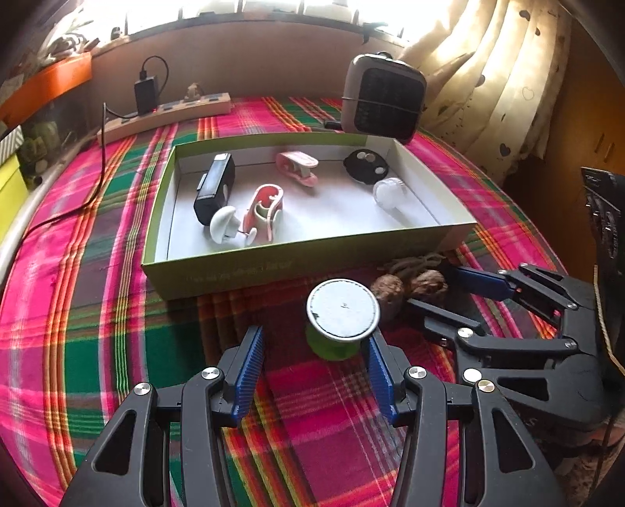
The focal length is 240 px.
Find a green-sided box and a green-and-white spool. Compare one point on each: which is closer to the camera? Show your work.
Green-sided box: at (333, 226), depth: about 18.5 cm
Green-and-white spool: at (341, 309), depth: about 10.9 cm
Compare the depths: 10.9 < 18.5
Answer: green-and-white spool
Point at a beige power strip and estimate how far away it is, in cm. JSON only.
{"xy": [215, 104], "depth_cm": 31.4}
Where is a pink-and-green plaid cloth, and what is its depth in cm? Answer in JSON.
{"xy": [317, 405], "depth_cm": 10.7}
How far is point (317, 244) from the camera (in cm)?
12.7
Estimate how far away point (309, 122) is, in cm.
33.7
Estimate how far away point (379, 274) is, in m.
0.162
